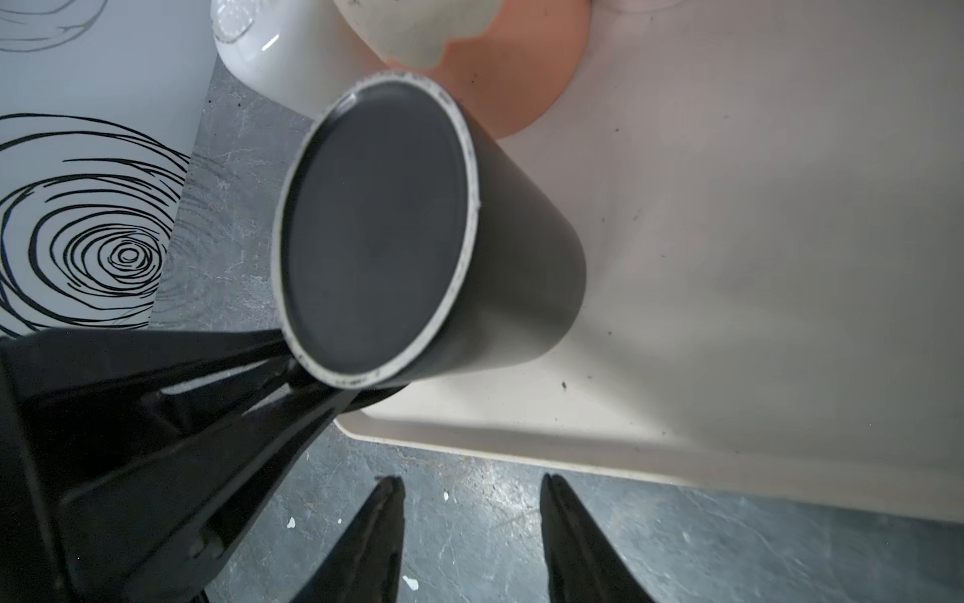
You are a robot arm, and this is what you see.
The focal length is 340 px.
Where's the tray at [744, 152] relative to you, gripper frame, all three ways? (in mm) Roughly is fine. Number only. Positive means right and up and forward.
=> (104, 77, 72)
